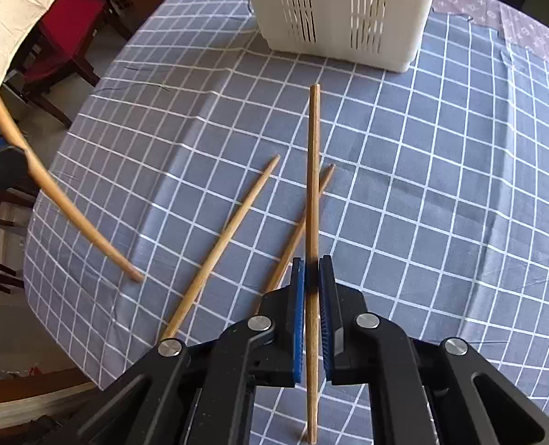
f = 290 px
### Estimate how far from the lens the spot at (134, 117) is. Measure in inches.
9.8 in

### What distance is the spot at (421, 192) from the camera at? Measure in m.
0.180 m

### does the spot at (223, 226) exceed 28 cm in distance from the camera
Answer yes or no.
No

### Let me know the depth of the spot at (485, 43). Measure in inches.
7.3 in

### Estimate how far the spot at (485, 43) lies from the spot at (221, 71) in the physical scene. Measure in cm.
27.2 cm

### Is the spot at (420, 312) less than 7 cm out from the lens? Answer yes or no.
No

